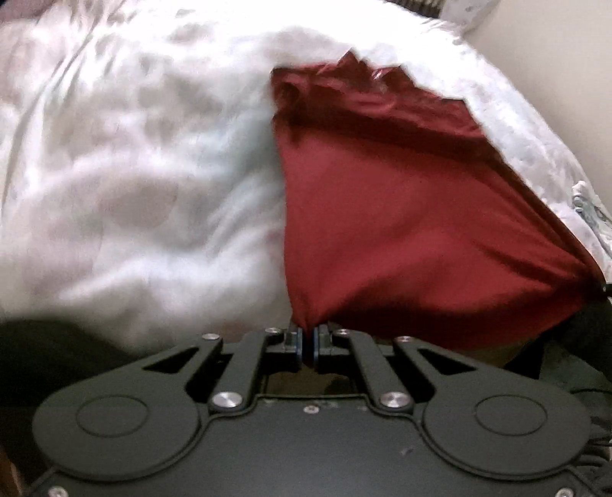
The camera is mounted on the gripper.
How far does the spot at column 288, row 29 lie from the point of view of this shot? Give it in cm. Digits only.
56.6
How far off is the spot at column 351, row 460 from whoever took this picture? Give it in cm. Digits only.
4.3
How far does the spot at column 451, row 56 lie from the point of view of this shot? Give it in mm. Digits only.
838
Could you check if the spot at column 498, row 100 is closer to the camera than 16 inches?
Nope
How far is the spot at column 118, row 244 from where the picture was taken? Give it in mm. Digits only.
242
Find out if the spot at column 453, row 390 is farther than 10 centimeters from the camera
Nope
